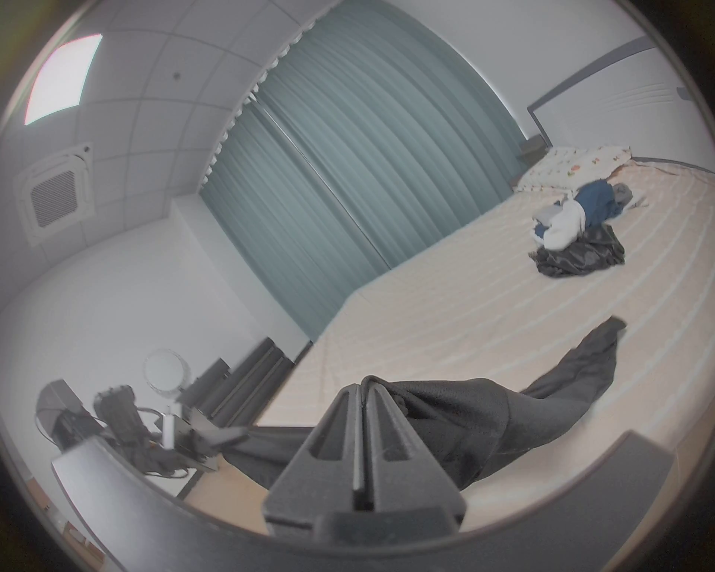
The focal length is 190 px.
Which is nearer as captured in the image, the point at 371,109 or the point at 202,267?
the point at 371,109

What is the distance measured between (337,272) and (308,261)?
0.373m

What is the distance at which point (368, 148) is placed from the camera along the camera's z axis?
1.462 meters

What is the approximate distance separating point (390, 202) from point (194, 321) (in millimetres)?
2514

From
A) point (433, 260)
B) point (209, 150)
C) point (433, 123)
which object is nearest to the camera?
point (433, 260)

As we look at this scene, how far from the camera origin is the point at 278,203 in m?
1.957

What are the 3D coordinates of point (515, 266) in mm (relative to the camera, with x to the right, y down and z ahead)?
(511, -65, 513)

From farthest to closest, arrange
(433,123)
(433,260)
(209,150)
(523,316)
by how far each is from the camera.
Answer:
(209,150) > (433,123) > (433,260) > (523,316)

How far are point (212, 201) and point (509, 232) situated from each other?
3.303 metres

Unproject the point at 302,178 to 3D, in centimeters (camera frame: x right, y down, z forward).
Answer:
(-54.8, -108.4, 175.3)

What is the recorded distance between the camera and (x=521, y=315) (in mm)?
367

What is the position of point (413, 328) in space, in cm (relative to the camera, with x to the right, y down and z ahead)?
(19.9, 14.6, 64.8)

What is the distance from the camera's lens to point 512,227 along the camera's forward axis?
0.710m

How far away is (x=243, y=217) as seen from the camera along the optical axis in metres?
2.183

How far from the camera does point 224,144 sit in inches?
70.27

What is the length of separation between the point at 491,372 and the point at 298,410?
65.9 cm

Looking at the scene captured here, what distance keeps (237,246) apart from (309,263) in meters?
1.193

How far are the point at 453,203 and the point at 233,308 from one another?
270.3 cm

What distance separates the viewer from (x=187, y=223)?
6.488 ft

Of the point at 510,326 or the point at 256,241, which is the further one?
the point at 256,241

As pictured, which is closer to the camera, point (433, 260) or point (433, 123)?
point (433, 260)

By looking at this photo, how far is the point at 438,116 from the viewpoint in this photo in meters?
1.168

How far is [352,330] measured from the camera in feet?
3.286
